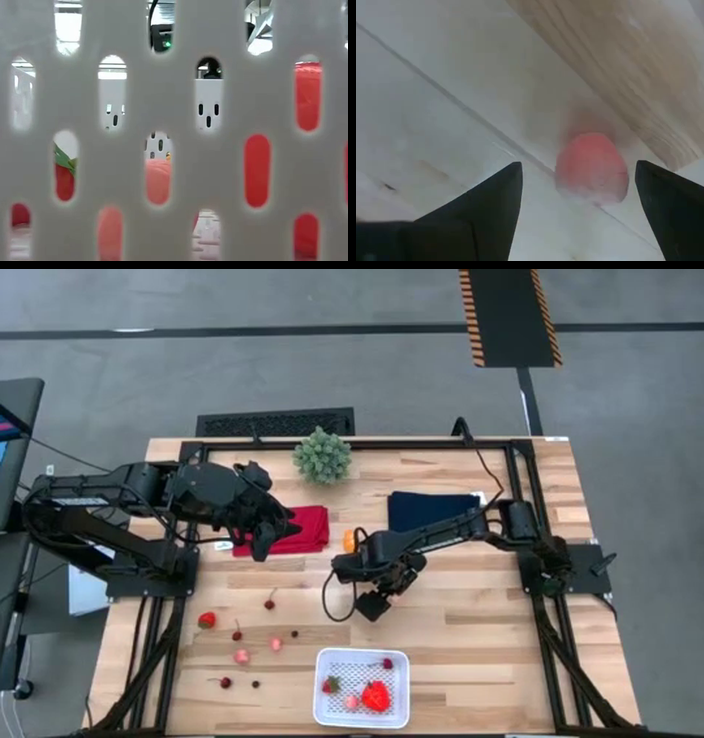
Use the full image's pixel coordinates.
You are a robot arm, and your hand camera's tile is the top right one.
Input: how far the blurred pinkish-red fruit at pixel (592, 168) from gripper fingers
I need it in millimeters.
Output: 10 mm
